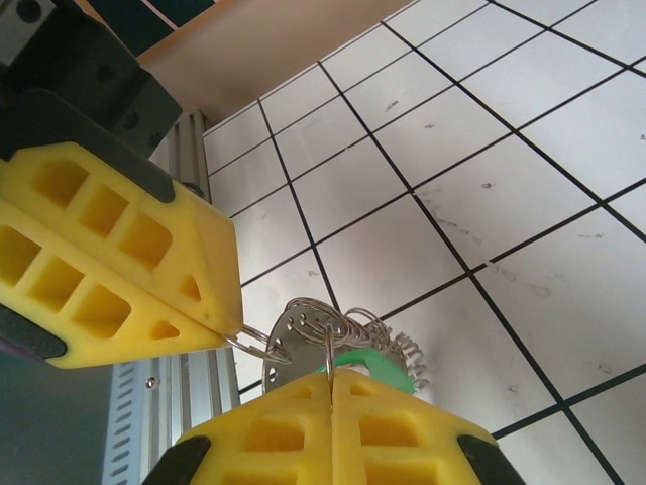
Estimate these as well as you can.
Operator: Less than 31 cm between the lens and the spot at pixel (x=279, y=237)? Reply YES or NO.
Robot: NO.
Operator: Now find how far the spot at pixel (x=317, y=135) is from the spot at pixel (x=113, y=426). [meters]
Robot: Approximately 0.354 m.
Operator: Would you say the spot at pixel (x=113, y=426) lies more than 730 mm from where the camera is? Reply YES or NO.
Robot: NO.
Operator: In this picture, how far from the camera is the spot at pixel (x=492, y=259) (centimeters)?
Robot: Somewhere near 28.3 cm.
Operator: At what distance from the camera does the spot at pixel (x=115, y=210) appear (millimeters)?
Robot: Looks like 95 mm.
